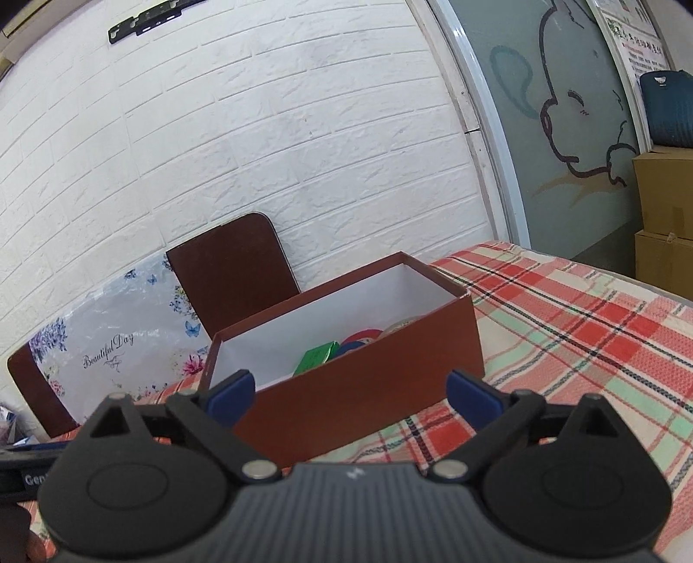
(1) In terms of depth, which comes first from the camera: the open reddish-brown cardboard box at x=347, y=390 or point x=234, y=318?
Solution: the open reddish-brown cardboard box at x=347, y=390
(2) What's the as-the-crow-flies distance from point x=522, y=351 to the open reddish-brown cardboard box at x=347, y=390?
Solution: 7.4 inches
(3) What's the distance from my viewpoint to point x=550, y=382?
Solution: 9.7 inches
(4) Out of point x=522, y=351 and point x=258, y=399, which one is the farther away?
Solution: point x=522, y=351
(5) Let me know the depth of point x=289, y=244.
Solution: 22.6 inches
(6) Of point x=354, y=33 and point x=495, y=140, which lies nearer to the camera?
Solution: point x=354, y=33
(7) In the actual world, point x=289, y=244 is how far from point x=258, y=399?
Solution: 15.0 inches
(8) Distance, point x=550, y=382 to point x=234, y=318?
Solution: 19.9 inches
